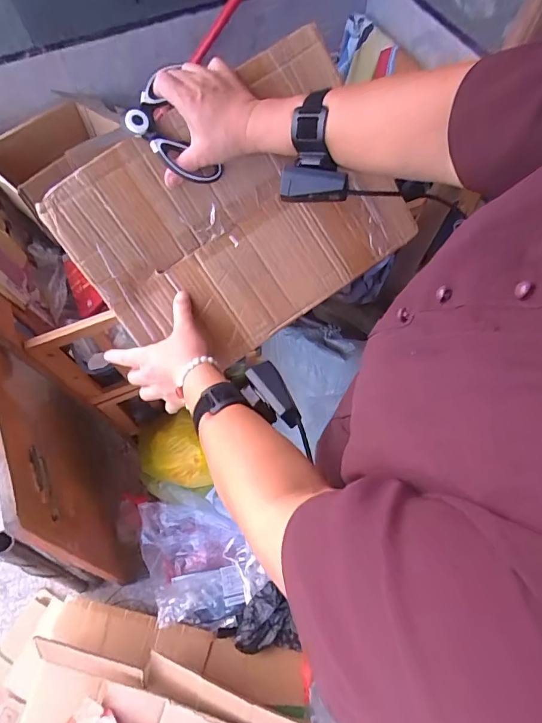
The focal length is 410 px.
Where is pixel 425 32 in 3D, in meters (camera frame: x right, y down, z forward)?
(0.368, -0.786, 0.985)

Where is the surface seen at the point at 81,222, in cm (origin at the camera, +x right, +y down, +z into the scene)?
(-21.9, -16.0, 47.7)

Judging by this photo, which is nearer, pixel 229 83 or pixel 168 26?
pixel 229 83

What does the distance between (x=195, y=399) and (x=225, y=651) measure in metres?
0.969

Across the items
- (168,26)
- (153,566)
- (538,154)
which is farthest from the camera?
(153,566)

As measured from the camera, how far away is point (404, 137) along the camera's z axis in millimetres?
363

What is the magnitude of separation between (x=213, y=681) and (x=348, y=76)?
1.644 metres

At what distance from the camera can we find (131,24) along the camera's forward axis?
0.954 metres

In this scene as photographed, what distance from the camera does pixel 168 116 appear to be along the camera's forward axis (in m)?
0.486

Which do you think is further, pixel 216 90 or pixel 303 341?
pixel 303 341

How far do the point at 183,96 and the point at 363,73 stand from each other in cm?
90.3

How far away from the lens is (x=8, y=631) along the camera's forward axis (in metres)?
1.198

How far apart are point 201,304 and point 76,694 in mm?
1102

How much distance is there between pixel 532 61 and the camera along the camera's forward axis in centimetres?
28.1

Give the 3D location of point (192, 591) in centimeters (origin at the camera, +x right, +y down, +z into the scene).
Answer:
(-22.0, 64.1, 115.1)

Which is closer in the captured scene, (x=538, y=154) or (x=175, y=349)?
(x=538, y=154)

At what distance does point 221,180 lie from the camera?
50.2 cm

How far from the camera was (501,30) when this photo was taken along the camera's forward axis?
0.797 metres

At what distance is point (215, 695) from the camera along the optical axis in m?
1.000

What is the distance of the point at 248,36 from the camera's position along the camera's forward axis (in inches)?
43.52

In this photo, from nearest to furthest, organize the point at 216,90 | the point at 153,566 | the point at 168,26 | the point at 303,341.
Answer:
the point at 216,90 < the point at 303,341 < the point at 168,26 < the point at 153,566

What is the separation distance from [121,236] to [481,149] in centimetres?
38.4

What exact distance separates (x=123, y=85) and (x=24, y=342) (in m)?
0.835
